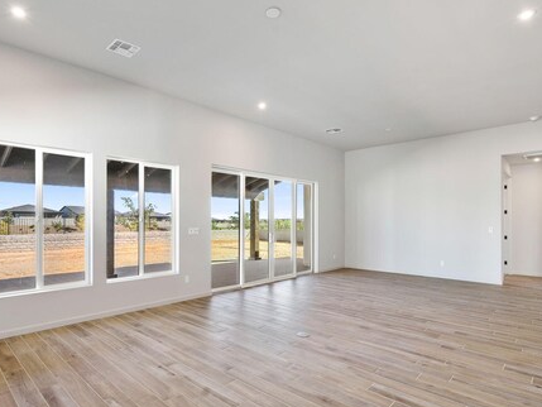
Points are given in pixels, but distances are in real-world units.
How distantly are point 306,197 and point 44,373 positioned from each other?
692cm

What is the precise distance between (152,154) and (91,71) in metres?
1.36

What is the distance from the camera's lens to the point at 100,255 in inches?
172

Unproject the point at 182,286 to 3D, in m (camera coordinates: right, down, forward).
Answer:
(-1.52, 1.42, 5.43)

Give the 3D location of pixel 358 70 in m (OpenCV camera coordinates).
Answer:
(1.13, -1.75, 4.67)

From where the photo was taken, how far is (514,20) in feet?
12.0

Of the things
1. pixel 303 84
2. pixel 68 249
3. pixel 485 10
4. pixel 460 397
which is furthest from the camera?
pixel 303 84

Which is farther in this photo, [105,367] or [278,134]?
[278,134]

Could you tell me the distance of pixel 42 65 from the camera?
4.03 m

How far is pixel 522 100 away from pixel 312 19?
441 cm

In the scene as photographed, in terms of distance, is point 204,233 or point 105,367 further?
point 204,233

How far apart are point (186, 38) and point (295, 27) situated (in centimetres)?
121

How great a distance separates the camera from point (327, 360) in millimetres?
3173

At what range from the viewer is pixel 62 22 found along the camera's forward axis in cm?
340

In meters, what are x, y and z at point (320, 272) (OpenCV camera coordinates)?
(1.24, 1.81, 8.62)

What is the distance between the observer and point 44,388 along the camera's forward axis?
2440mm

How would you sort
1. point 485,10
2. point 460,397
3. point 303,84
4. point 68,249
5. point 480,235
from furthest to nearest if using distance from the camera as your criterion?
1. point 480,235
2. point 303,84
3. point 68,249
4. point 485,10
5. point 460,397

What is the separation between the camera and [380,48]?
4120mm

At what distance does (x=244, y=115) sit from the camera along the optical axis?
658 cm

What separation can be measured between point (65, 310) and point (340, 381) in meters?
3.47

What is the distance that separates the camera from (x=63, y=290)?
157 inches

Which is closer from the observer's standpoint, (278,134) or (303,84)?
(303,84)

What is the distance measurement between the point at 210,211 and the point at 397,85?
11.8 feet
